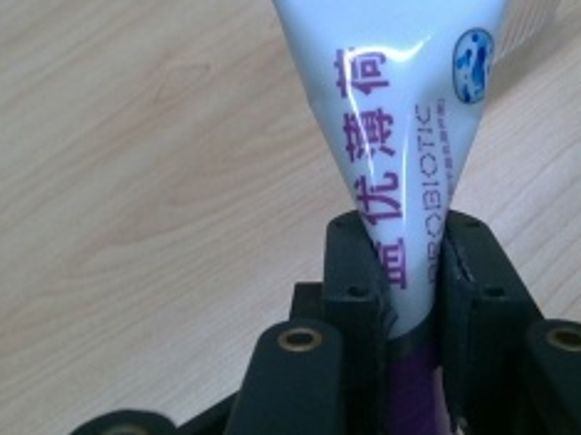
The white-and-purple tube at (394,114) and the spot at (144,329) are 18 centimetres apart.
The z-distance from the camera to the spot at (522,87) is 24 centimetres.
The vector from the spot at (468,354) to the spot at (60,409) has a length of 20 centimetres.
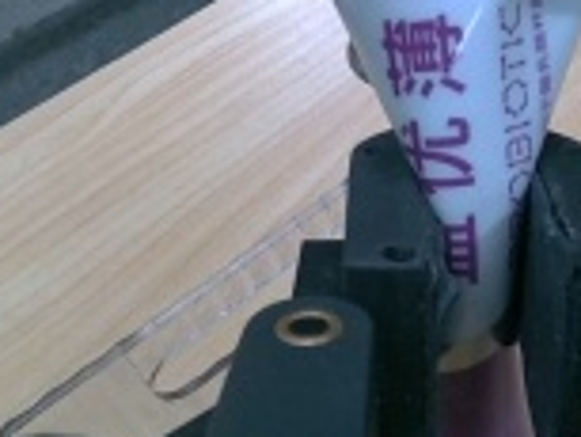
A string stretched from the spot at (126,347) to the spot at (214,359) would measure 3 centimetres.
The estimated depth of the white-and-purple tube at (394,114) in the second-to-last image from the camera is 8 centimetres.
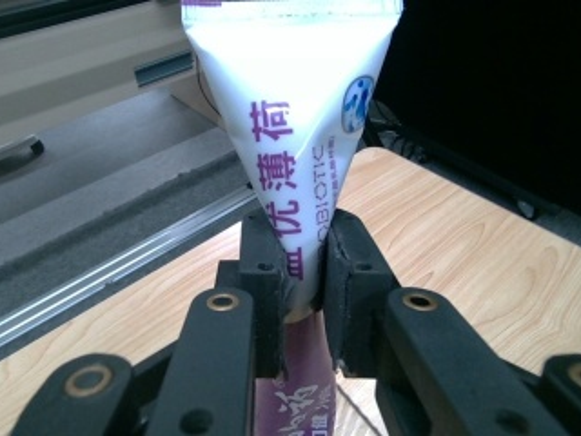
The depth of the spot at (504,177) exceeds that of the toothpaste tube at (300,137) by 113 centimetres.
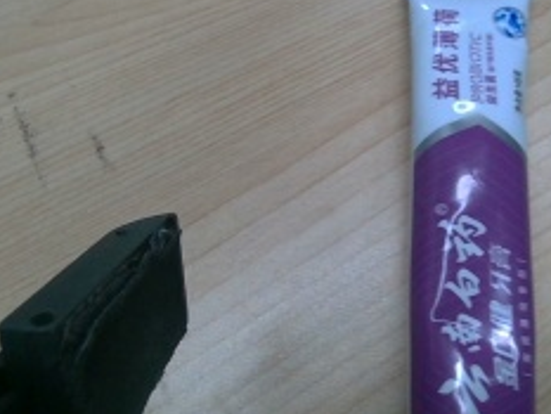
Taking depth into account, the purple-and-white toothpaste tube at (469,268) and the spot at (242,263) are 7 centimetres apart.
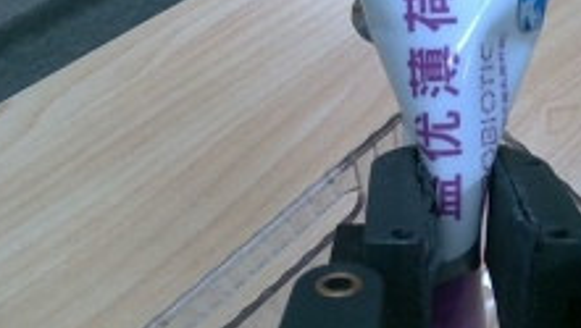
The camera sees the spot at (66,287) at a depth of 25 centimetres.
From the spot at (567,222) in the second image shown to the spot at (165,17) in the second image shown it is 129 centimetres.
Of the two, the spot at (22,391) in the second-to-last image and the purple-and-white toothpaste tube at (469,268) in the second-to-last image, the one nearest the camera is the spot at (22,391) in the second-to-last image.
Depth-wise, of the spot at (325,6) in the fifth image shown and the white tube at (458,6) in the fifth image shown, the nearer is the white tube at (458,6) in the fifth image shown.
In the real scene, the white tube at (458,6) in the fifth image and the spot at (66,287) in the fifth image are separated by 22 centimetres, point to point.
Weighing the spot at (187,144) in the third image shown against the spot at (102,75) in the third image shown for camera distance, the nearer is the spot at (102,75) in the third image shown.
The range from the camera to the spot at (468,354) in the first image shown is 8 centimetres.
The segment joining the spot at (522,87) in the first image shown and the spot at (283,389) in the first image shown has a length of 23 centimetres.
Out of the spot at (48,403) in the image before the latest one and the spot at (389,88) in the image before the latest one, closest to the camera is the spot at (48,403) in the image before the latest one.
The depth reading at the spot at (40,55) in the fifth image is 119 centimetres.
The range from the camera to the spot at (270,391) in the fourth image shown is 15 centimetres.
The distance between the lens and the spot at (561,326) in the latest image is 7 centimetres.
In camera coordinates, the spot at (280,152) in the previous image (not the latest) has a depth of 18 centimetres.
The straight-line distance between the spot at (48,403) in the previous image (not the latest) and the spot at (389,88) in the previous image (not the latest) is 15 centimetres.
